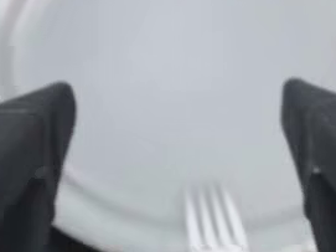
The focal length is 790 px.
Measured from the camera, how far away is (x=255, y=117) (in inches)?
16.29

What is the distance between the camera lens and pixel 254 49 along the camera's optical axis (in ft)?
1.44

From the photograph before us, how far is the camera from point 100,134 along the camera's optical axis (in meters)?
0.41

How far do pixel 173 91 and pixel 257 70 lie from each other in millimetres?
48

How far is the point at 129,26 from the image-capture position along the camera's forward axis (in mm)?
445

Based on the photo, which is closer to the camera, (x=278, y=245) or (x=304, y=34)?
(x=278, y=245)

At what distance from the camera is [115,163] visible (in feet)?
1.31

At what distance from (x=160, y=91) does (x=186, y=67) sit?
21 mm

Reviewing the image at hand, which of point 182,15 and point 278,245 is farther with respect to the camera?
point 182,15

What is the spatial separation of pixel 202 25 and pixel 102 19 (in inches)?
2.25

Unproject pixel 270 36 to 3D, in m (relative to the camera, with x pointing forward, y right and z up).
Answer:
(0.442, 0.058, 0.050)

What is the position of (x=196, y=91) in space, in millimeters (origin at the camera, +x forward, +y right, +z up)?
(423, 15, 19)

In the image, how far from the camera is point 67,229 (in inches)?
14.51

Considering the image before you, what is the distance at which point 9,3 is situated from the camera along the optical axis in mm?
444

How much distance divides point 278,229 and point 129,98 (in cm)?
10.6

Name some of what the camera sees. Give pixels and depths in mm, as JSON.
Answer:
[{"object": "plate", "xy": [199, 15], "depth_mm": 450}]

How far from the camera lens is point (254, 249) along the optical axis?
14.42 inches
